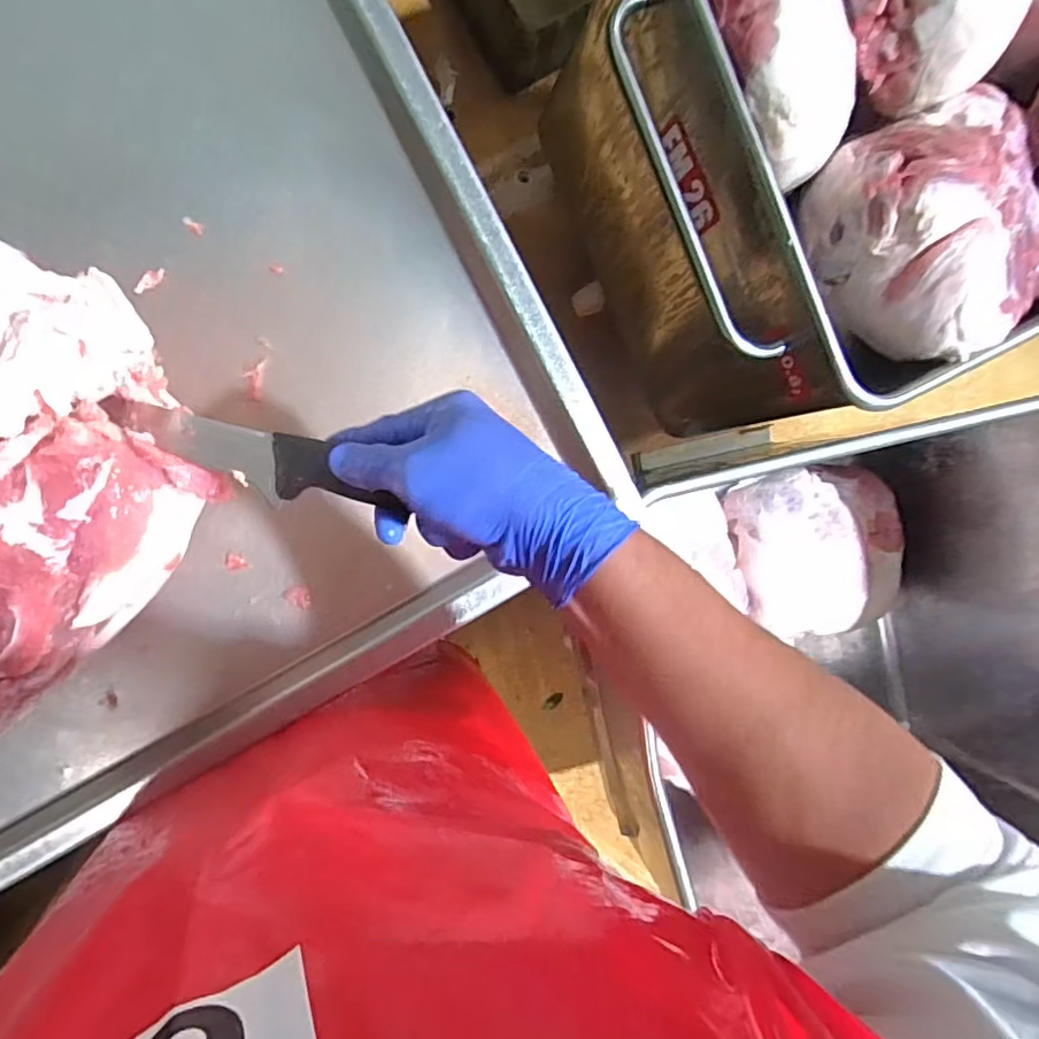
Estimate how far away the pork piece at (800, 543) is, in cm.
117.9
